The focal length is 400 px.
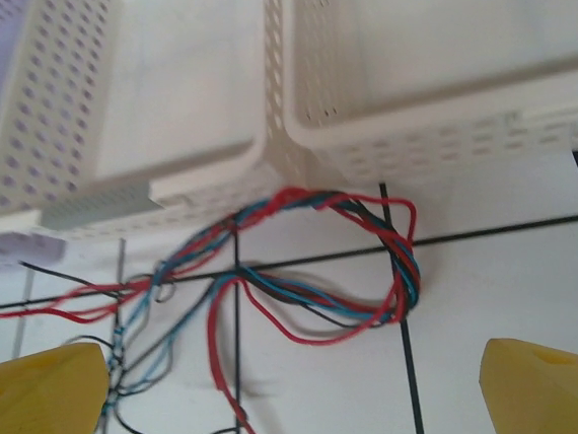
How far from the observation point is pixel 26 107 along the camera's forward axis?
298mm

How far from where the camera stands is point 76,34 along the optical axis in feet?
1.154

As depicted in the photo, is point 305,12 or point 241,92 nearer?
point 305,12

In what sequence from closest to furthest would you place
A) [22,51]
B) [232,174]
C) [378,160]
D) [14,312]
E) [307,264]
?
[232,174]
[378,160]
[307,264]
[22,51]
[14,312]

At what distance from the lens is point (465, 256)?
0.693ft

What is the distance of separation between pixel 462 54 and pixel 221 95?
173mm

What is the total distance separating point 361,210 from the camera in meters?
0.228

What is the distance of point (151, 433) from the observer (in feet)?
0.810

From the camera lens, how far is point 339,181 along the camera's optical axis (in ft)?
0.825

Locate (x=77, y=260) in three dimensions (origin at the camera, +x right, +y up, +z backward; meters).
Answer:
(-0.171, -0.035, -0.320)

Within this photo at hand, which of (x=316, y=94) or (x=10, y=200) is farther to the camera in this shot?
(x=10, y=200)

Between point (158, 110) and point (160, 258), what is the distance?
0.130 meters

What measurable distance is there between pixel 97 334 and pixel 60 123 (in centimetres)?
17.2

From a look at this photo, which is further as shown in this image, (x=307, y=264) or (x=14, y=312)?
(x=14, y=312)

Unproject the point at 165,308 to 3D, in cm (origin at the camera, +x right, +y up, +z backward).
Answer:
(-8.4, -6.3, -27.2)

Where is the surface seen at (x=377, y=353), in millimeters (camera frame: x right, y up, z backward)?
(47, -72, -212)

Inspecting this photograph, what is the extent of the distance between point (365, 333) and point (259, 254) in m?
0.083

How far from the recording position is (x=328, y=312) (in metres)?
0.230

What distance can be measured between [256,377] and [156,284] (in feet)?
0.314

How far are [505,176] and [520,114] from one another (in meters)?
0.069

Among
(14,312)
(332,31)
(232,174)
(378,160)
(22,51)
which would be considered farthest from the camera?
(14,312)

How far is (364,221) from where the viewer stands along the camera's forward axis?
0.228 m

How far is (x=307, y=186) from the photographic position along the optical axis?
0.256 metres
